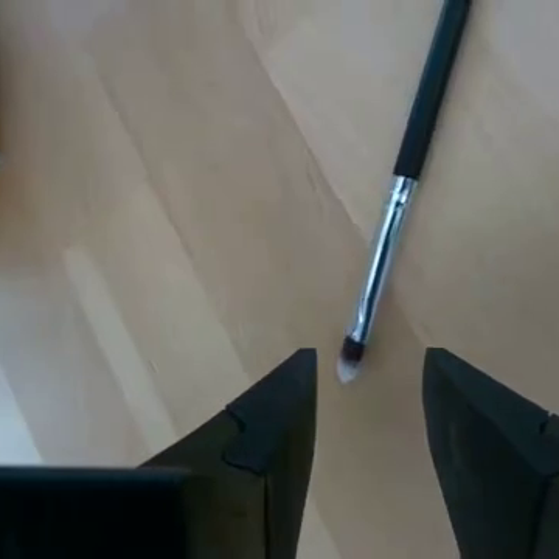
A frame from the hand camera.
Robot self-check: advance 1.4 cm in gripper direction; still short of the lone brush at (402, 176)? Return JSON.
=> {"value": true}
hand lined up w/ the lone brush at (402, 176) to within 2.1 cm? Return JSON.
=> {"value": false}
